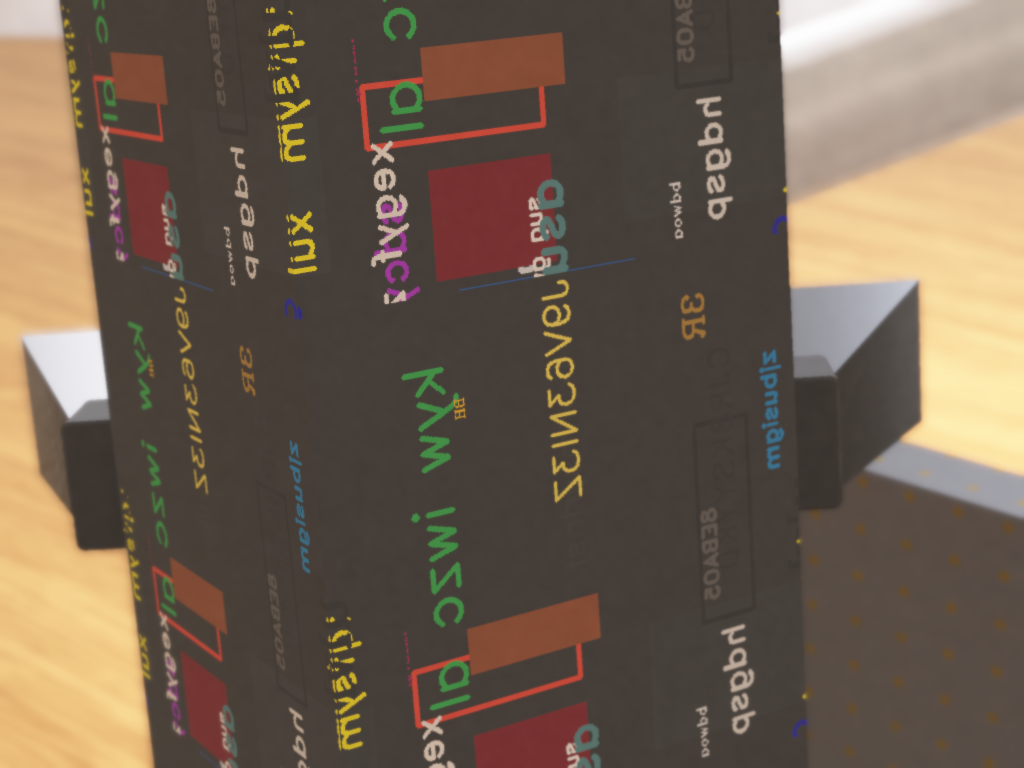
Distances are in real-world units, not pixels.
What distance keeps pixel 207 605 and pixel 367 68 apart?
80mm

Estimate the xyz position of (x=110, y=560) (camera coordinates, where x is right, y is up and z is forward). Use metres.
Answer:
(-0.448, -0.197, 2.172)

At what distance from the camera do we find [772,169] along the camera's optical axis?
24.1cm

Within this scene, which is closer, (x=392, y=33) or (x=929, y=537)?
(x=392, y=33)

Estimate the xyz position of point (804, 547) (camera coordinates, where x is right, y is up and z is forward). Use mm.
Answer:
(73, -41, 484)

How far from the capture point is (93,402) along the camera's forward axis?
294 mm

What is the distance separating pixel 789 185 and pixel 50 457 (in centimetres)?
24.2

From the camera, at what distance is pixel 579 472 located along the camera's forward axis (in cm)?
23.4

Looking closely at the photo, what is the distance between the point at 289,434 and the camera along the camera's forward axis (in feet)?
0.719

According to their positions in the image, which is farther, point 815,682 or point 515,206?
point 815,682

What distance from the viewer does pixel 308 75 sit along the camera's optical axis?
20.7cm

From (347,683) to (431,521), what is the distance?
2.1 centimetres

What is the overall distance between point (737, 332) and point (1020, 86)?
307 mm

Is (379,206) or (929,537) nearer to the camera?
(379,206)

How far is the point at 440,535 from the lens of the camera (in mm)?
225

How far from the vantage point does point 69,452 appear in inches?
11.17

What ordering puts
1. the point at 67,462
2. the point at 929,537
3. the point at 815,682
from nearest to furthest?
the point at 67,462 < the point at 929,537 < the point at 815,682

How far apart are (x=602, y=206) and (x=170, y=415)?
0.065 metres

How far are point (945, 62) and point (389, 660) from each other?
1.088 ft

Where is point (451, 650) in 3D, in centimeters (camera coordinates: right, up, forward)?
(-0.7, -3.1, 22.8)

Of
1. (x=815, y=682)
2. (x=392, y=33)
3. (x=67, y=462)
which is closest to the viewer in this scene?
(x=392, y=33)

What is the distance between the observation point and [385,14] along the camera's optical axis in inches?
8.28

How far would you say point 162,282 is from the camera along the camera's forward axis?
24.6 centimetres
